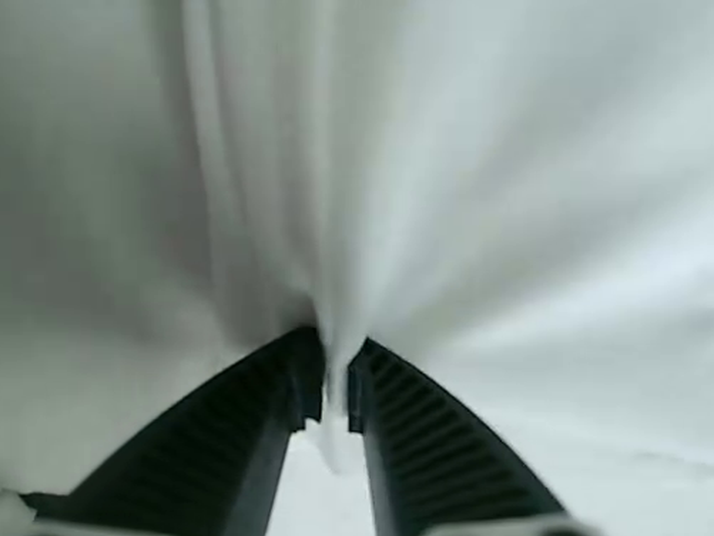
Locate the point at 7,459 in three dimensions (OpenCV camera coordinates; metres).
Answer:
(-0.071, 0.039, 0.132)

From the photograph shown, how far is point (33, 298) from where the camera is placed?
118 millimetres

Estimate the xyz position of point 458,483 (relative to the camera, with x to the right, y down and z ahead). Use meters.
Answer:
(0.014, 0.030, 0.091)

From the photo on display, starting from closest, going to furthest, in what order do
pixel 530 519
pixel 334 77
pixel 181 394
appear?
pixel 530 519
pixel 334 77
pixel 181 394

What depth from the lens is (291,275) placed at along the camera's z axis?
0.123 metres

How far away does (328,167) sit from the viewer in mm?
113

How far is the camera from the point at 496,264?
0.127 m

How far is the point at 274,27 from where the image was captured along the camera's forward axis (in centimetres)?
10.2

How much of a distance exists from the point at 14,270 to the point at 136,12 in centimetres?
5.1

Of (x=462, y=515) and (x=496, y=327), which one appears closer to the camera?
(x=462, y=515)

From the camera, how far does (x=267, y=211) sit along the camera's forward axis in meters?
0.116

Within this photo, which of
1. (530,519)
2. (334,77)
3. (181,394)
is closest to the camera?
(530,519)

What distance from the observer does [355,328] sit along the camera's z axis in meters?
0.127

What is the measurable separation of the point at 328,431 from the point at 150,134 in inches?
2.68

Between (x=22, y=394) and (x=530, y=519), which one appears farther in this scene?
(x=22, y=394)

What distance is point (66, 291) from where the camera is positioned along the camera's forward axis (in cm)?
11.8

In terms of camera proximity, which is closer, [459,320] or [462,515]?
[462,515]

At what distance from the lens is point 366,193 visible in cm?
11.6

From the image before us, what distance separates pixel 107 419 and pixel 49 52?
7.0 centimetres

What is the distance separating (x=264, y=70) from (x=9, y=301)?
0.063m

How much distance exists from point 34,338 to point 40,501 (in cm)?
4.0

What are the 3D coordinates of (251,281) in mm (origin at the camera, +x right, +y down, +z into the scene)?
(-20, 3, 123)

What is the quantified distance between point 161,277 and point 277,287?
2.1 centimetres
